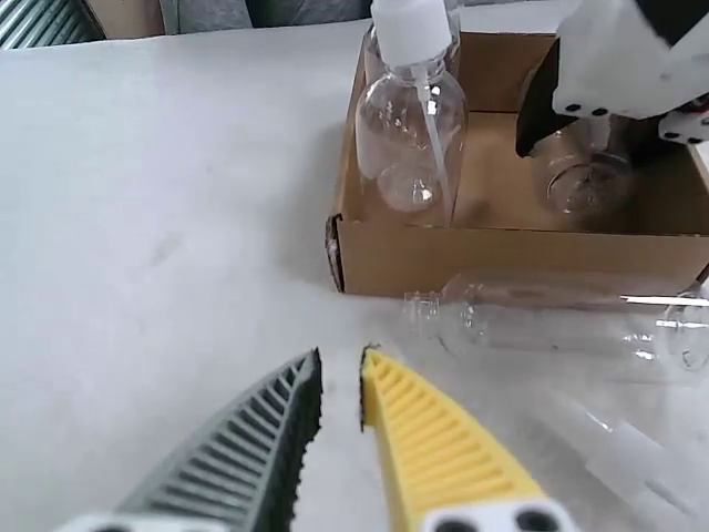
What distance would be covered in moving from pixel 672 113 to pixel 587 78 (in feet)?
0.21

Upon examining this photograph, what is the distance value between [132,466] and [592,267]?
224mm

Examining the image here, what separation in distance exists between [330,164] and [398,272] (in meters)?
0.12

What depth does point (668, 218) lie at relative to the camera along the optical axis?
24.9 cm

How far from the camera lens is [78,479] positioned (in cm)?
21.9

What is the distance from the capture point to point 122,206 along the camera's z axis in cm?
33.0

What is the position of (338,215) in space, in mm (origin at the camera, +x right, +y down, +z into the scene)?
(-8, -24, 225)

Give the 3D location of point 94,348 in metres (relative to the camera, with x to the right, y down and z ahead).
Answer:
(-0.137, 0.042, 0.263)

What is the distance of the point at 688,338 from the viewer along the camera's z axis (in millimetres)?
232

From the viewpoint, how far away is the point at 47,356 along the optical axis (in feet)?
0.86

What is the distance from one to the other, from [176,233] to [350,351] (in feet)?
0.46

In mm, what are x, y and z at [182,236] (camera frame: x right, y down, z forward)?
(-108, -20, 310)

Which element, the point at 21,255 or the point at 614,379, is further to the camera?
the point at 21,255

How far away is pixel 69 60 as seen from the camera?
0.46 m

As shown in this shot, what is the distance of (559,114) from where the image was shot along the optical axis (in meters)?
0.23

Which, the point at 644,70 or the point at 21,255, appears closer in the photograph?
the point at 644,70

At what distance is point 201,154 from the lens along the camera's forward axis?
0.36 m

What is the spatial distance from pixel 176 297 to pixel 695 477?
0.26 m

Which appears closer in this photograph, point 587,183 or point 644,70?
point 644,70

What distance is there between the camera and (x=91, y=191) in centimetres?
34.1

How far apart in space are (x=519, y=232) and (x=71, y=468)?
0.22 metres
